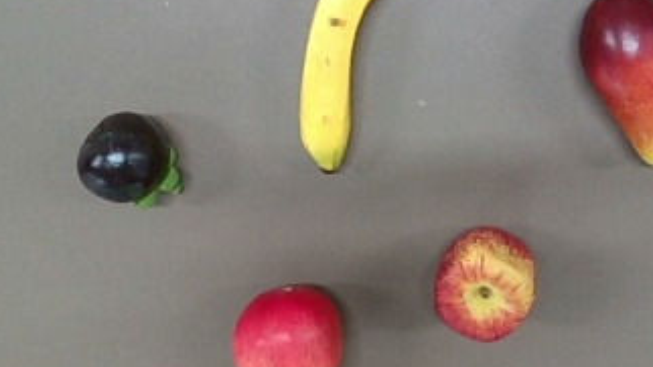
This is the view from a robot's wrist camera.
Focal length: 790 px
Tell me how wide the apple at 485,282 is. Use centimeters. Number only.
6.4
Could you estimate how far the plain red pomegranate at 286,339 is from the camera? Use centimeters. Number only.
52.5
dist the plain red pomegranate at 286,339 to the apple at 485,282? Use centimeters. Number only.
13.8
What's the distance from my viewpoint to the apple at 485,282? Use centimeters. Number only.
50.7
